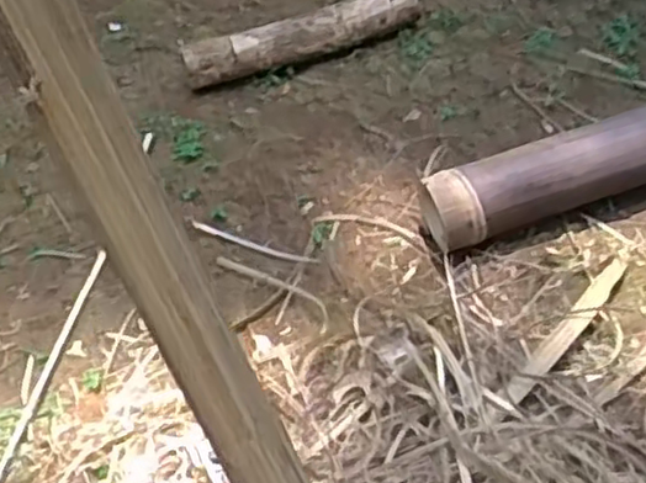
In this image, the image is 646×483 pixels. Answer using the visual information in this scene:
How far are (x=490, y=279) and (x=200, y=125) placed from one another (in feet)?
1.84

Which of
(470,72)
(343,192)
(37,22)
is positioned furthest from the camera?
(470,72)

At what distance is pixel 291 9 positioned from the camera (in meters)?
1.71

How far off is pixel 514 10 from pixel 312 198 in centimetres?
60.1

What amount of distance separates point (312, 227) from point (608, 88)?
54.1 cm

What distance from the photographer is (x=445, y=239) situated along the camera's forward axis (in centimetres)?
113.0

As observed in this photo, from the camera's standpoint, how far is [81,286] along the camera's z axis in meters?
1.19

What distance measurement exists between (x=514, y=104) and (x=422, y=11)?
31.3cm

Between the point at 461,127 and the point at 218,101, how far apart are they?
1.368 ft

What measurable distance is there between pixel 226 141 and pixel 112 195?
116.8 cm

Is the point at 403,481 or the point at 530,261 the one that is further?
the point at 530,261

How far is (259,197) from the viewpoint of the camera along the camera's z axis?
128.6 cm

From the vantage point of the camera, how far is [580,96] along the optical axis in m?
1.36

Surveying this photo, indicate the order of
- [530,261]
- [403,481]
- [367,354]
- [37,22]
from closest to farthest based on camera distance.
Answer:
[37,22], [403,481], [367,354], [530,261]

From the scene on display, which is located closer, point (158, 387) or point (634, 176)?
point (158, 387)

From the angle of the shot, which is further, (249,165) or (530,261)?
(249,165)

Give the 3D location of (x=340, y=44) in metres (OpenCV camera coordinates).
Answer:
(0.031, -0.343, 1.491)

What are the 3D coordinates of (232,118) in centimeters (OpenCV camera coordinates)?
(-15.1, -20.4, 141.6)

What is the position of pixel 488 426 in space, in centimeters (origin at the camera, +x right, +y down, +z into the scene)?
(17.2, 19.3, 91.2)

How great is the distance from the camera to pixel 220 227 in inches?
48.77

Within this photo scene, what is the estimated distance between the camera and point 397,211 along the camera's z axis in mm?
1227

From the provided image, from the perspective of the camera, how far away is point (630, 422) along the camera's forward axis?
0.95 m

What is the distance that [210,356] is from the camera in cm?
24.5
